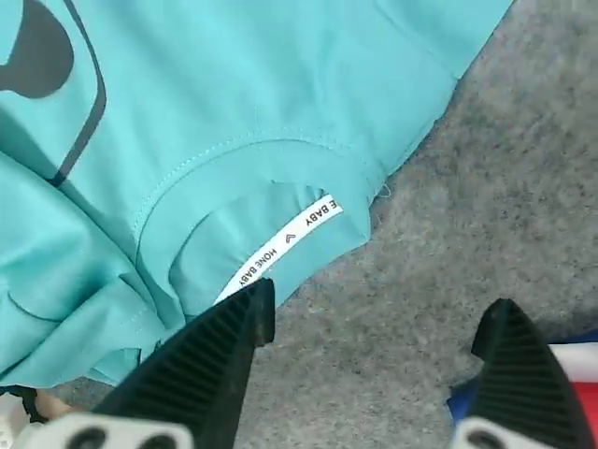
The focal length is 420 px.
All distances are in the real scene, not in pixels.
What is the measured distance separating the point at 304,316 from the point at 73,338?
0.11 metres

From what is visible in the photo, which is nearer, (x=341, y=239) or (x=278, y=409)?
(x=341, y=239)

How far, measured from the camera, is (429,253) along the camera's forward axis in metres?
0.20

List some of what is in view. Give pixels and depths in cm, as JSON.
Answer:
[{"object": "narrow white label", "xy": [280, 249], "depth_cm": 20.5}]

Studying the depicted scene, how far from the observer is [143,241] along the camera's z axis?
205mm

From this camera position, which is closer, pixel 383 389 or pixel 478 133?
pixel 478 133

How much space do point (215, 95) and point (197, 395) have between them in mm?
125

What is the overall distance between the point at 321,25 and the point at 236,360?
0.416 ft

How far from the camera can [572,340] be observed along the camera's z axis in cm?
22.4

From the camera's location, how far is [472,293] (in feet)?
0.70

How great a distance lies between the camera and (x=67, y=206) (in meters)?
0.19

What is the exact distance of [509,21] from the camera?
160mm

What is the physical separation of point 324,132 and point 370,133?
19mm

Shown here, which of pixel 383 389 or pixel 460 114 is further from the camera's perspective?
pixel 383 389

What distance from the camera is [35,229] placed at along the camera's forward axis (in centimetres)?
19.5

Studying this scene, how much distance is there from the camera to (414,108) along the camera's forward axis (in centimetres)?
17.5

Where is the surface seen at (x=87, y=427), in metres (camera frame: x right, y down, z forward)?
(-0.035, 0.034, 0.071)

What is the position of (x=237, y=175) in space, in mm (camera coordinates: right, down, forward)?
(-25, -20, 190)
